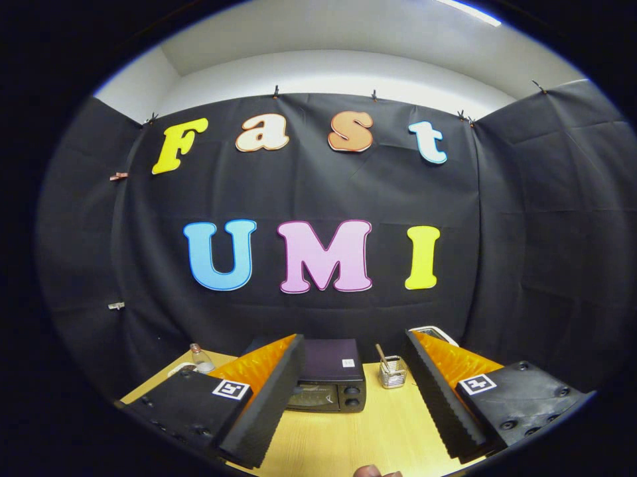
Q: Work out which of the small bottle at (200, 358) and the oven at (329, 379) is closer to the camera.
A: the oven
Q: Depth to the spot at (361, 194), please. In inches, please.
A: 34 in
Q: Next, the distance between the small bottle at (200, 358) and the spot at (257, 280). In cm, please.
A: 44 cm
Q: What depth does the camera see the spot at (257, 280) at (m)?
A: 0.83 m
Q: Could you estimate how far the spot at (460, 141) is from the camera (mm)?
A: 910 mm
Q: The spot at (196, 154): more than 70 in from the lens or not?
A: nope
